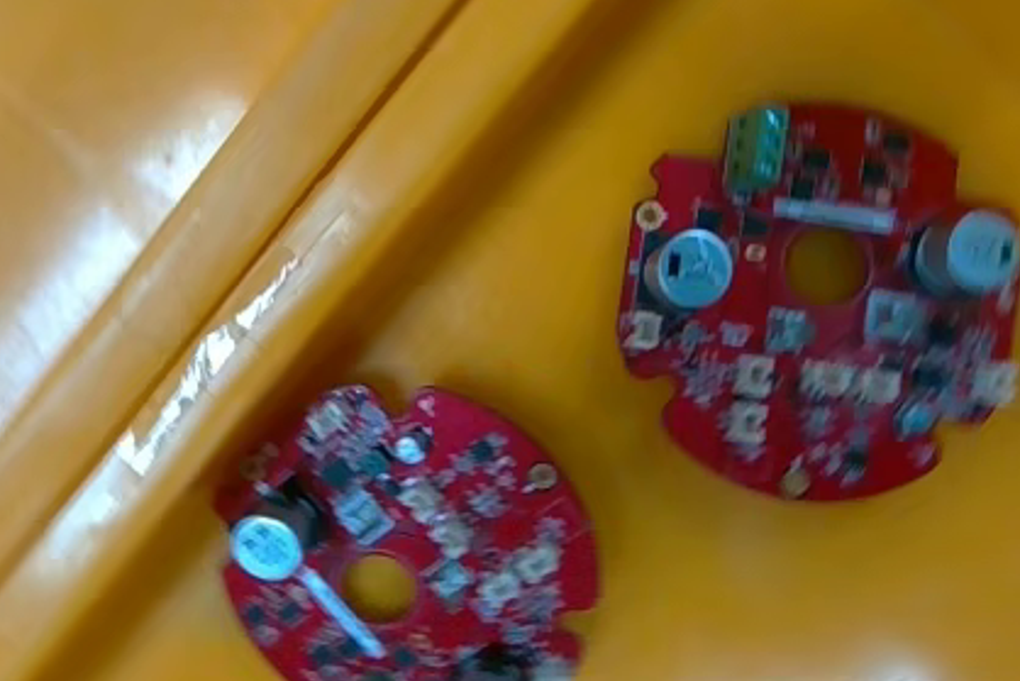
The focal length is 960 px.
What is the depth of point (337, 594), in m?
0.235
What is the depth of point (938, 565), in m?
0.239
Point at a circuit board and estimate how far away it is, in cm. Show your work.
Position in the image: (706, 284)
Endpoints: (811, 499), (828, 106)
Size in pixels = sqrt((828 - 811)**2 + (499 - 106)**2) = 393 px
Real size ~ 9.0 cm
Distance from the camera = focal length * real size / size in pixels = 960 * 9.0 / 393 = 22.0 cm
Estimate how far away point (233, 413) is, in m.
0.169
